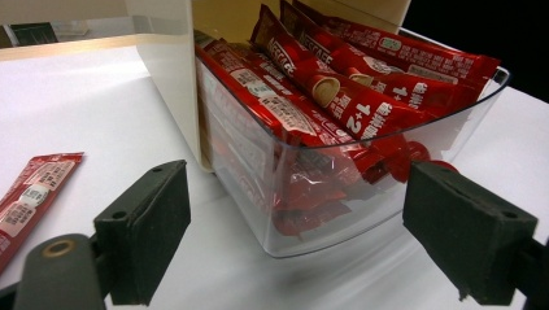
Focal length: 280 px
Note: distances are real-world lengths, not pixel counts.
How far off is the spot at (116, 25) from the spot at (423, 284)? Best guess: 99.1 in.
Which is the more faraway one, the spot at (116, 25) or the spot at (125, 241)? It's the spot at (116, 25).
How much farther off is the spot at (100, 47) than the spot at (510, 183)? Something like 5.4 in.
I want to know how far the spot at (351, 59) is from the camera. Estimated at 6.3 in.
